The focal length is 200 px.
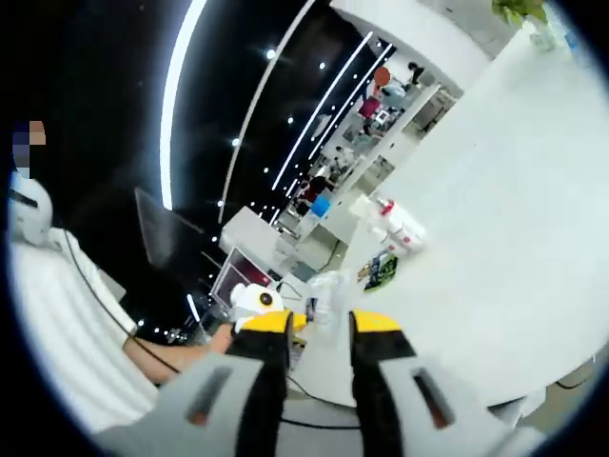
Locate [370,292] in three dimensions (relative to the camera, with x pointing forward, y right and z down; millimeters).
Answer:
(495, 139, 186)

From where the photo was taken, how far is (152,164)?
67.97 inches

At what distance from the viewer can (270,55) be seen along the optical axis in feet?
6.138

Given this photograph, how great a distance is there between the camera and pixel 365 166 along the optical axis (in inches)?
110.17

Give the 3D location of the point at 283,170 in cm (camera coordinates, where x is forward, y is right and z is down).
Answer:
(509.5, -92.7, -137.0)

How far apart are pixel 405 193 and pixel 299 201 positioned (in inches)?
182.71

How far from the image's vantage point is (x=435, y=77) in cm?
182.9

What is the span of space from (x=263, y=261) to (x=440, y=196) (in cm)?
454.0

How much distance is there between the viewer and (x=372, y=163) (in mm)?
2603

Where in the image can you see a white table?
(495, 219)

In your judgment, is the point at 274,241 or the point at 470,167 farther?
the point at 274,241

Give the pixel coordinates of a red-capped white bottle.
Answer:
(398, 224)

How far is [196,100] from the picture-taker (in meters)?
1.769

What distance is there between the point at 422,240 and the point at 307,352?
1.565ft

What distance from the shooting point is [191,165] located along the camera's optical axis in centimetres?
253.8

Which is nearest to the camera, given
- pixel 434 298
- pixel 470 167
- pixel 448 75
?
pixel 434 298

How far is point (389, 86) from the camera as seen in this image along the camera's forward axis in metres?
3.210

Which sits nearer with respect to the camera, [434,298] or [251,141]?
[434,298]

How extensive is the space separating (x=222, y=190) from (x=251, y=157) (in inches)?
37.34
